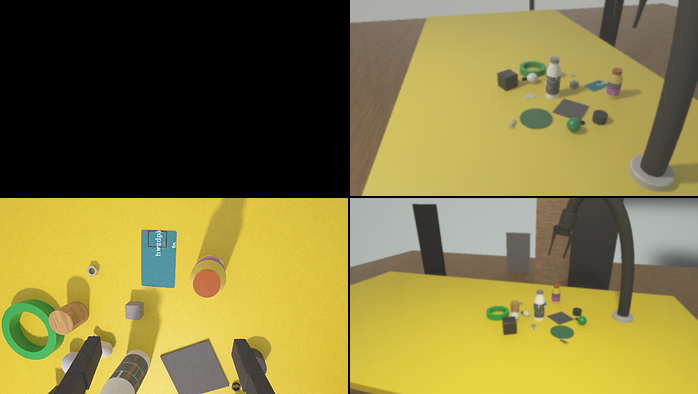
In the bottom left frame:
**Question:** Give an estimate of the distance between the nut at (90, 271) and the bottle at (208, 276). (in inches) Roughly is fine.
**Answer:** 8 inches

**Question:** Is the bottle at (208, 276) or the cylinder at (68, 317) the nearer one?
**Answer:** The bottle

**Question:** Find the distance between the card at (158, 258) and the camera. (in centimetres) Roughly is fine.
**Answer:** 36 centimetres

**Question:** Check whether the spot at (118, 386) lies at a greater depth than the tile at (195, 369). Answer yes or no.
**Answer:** No

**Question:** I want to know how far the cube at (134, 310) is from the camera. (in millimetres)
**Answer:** 370 millimetres

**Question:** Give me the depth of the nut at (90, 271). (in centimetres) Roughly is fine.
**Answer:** 39 centimetres

